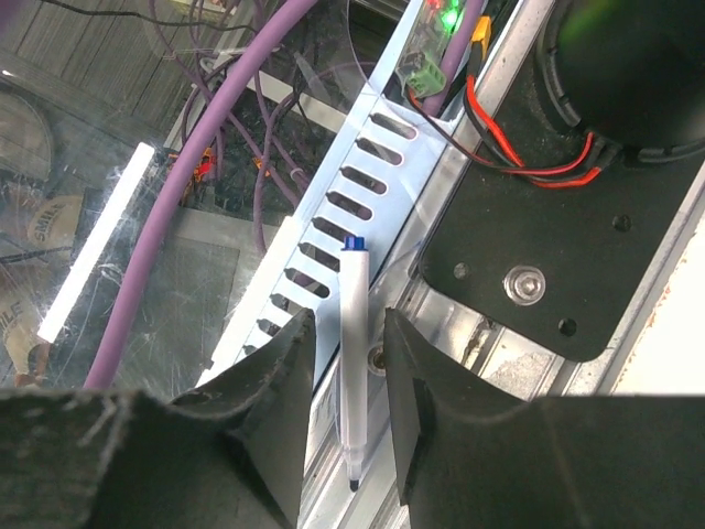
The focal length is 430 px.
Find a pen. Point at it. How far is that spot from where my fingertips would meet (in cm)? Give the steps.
Where the fingertips would meet: at (350, 318), depth ≈ 14.9 cm
Pen: at (354, 276), depth ≈ 14.6 cm
Ahead = object depth − fingertip depth = 14.6 − 14.9 = -0.3 cm
Right of the fingertips ≈ 0.1 cm
Down from the fingertips ≈ -1.5 cm
Total distance = √(ahead² + right² + down²) = √((-0.3)² + 0.1² + (-1.5)²) = 1.5 cm
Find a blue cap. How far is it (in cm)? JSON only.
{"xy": [354, 243], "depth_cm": 14.7}
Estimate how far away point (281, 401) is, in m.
0.077
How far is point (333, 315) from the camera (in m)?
0.157
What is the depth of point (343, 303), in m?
0.149
